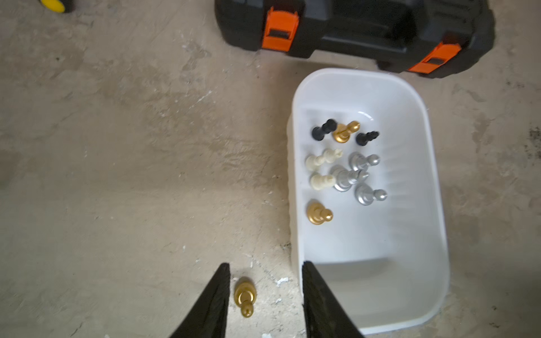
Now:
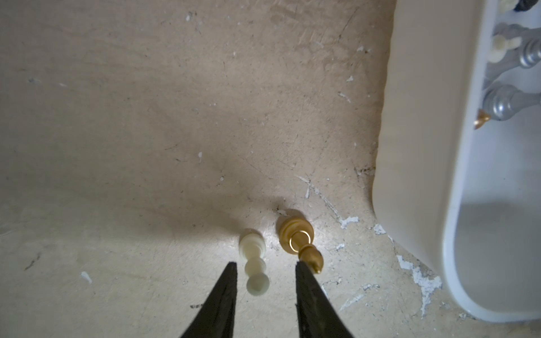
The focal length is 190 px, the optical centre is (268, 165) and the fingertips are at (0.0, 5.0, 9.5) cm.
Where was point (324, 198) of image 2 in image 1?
[262, 266]
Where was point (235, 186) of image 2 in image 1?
[205, 264]
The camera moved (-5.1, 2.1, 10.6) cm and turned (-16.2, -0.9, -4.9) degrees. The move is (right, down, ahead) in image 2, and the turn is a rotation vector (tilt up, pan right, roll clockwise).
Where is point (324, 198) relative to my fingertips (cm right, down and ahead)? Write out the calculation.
Match in image 1: (262, 266)
Lens distortion: small
Without the rotation = (262, 266) rotated by (16.2, 0.9, 4.9) degrees = (260, 204)
Parallax in x = 260 − 324 = -64 px
Pixels from centre = 260 − 268 = -8 px
Depth = (focal length × move right − pixels from centre × move ahead) / parallax = (190 × (-5.1) − (-8) × 10.6) / (-64) = (-969 − (-84.8)) / (-64) = -884.2 / (-64) = 13.8 cm
Right of the camera ≈ 4.0 cm
Down from the camera ≈ 2.2 cm
Offset = (right, down, depth) − fingertips = (4.0, 2.2, 13.8) − (0.0, 5.0, 9.5) = (4.0, -2.8, 4.3) cm
If I closed now, would that point be between the fingertips? no
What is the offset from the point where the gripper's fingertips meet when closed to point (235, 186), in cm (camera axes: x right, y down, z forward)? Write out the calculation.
Match in image 1: (205, 264)
Lens distortion: small
Without the rotation = (205, 264) rotated by (16.2, 0.9, 4.9) degrees = (209, 198)
Parallax in x = 209 − 235 = -26 px
Pixels from centre = 209 − 268 = -59 px
Depth = (focal length × move right − pixels from centre × move ahead) / parallax = (190 × (-5.1) − (-59) × 10.6) / (-26) = (-969 − (-625.4)) / (-26) = -343.6 / (-26) = 13.2 cm
Right of the camera ≈ -2.3 cm
Down from the camera ≈ 1.3 cm
Offset = (right, down, depth) − fingertips = (-2.3, 1.3, 13.2) − (0.0, 5.0, 9.5) = (-2.3, -3.7, 3.7) cm
If I closed now, would that point be between the fingertips? no
